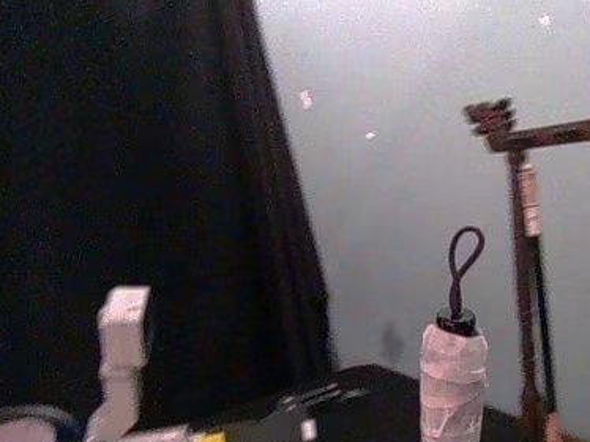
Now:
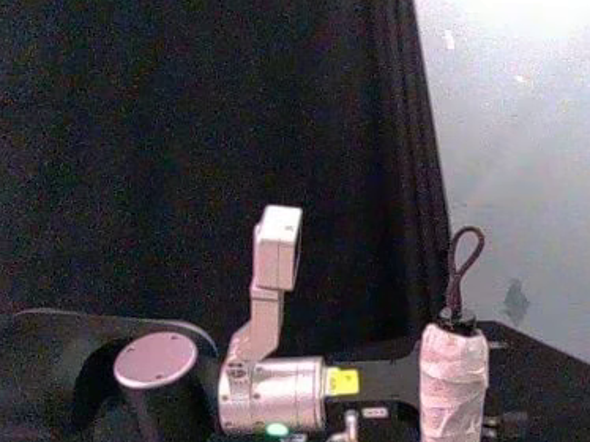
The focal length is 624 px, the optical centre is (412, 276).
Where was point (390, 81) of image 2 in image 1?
[251, 142]
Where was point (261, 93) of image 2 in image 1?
[118, 162]
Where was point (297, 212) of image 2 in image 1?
[144, 290]
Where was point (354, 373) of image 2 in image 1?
[220, 436]
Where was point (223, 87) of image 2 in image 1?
[76, 158]
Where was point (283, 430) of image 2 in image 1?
out of view
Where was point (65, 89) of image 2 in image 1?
out of view
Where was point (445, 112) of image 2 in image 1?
[307, 169]
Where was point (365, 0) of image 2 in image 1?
[219, 66]
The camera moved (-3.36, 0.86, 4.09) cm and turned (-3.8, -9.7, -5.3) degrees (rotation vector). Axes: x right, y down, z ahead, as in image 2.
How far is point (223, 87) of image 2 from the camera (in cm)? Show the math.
In image 1: (76, 158)
Lens distortion: small
Corrected for the turn = (76, 158) rotated by (3.8, 9.7, 5.3) degrees = (211, 100)
Parallax in y = 100 - 87 = 13 px
Pixels from centre = 100 - 276 = -176 px
Depth = (focal length * move down - pixels from centre * move ahead) / parallax = (624 * 0.86 - (-176) * 4.09) / 13 = (536.64 - (-719.84)) / 13 = 1256.48 / 13 = 96.7 cm
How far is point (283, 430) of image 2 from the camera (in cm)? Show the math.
In image 1: out of view, so can't triangulate
Estimated depth ~ 47.3 cm
